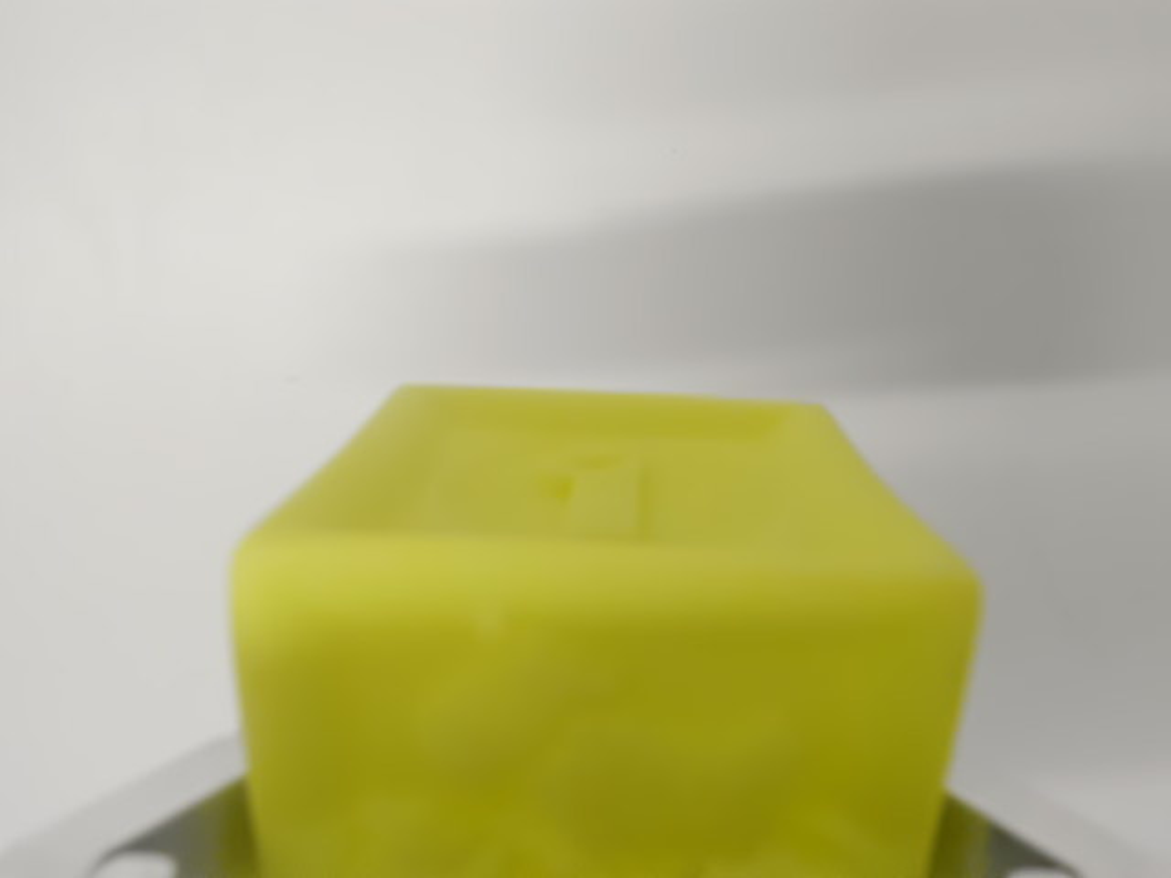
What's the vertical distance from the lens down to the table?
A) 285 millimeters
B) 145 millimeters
A)
